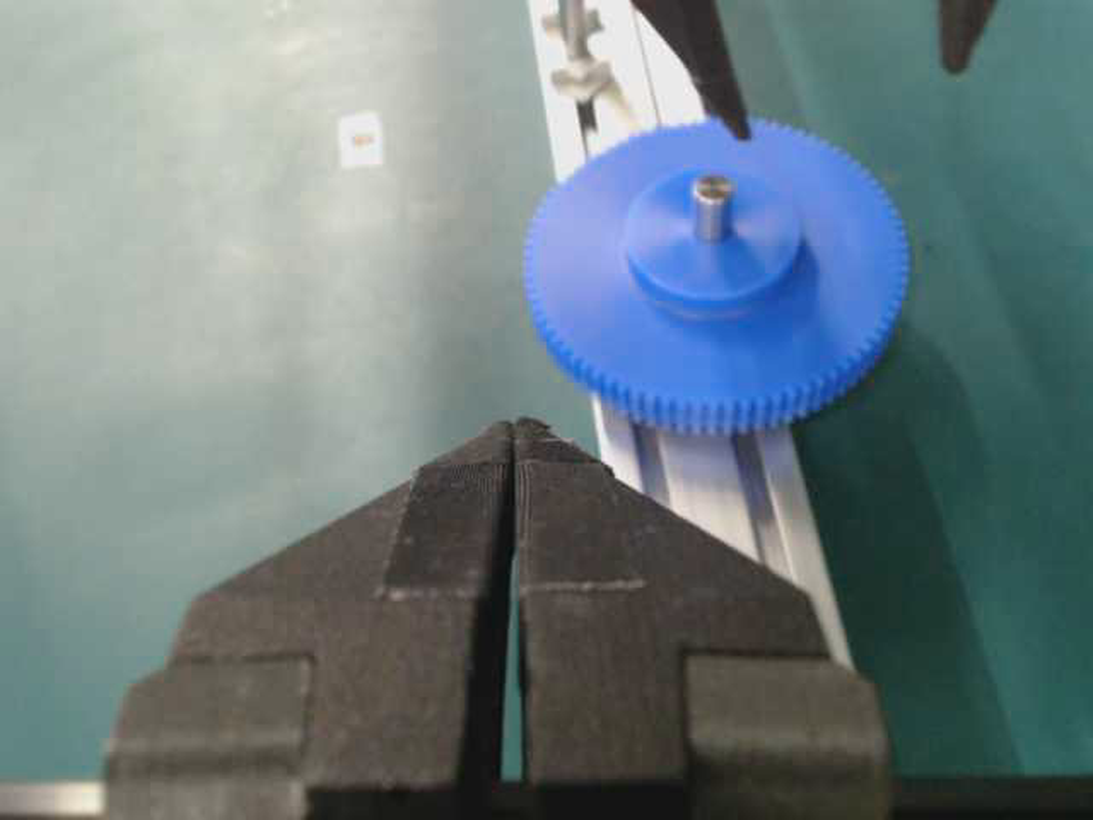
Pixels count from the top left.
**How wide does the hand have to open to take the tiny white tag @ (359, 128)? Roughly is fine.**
Best guess: 2 cm.

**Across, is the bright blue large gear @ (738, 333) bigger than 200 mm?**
no

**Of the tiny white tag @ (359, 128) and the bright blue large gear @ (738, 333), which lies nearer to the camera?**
The bright blue large gear is nearer the lens.

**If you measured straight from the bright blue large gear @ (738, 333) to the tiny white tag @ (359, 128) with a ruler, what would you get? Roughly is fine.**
23 cm or so.

